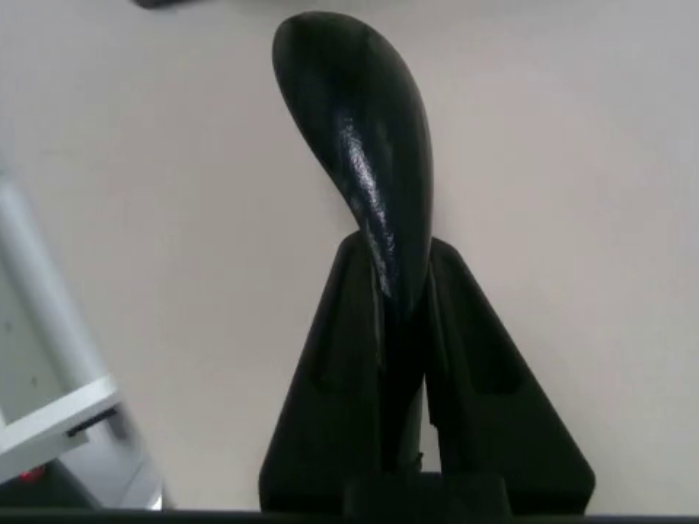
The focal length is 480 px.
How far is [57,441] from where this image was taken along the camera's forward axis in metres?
0.506

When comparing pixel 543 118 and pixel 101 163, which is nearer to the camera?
pixel 101 163

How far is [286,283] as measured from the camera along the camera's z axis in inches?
7.52

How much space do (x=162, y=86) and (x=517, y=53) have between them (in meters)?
0.178

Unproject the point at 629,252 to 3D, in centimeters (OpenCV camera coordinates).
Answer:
(14.3, -0.5, 23.8)

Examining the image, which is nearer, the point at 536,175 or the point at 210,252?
the point at 210,252

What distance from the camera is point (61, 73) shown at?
0.189m

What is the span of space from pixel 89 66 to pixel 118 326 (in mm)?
106

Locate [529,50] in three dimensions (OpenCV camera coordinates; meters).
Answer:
(0.097, -0.114, 0.252)

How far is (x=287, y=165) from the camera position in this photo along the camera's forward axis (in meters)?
0.202

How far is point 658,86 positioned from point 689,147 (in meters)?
0.040

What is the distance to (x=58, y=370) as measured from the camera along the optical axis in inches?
21.11

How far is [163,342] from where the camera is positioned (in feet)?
0.578

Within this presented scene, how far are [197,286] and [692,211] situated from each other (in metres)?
0.260

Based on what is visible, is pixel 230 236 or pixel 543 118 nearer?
pixel 230 236

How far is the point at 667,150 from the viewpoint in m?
0.261

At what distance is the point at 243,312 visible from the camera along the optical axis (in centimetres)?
18.5

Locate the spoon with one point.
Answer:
(364, 146)
